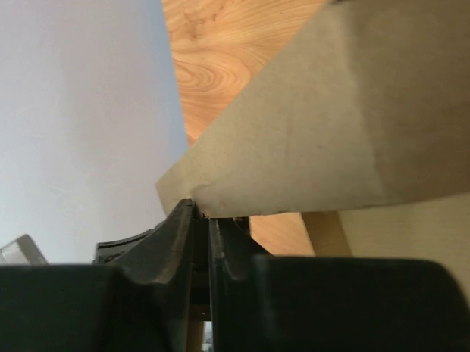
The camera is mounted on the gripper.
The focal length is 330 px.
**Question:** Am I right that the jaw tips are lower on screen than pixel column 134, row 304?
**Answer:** No

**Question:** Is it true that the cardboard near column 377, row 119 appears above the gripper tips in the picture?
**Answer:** Yes

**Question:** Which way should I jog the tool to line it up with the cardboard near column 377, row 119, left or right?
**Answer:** Right

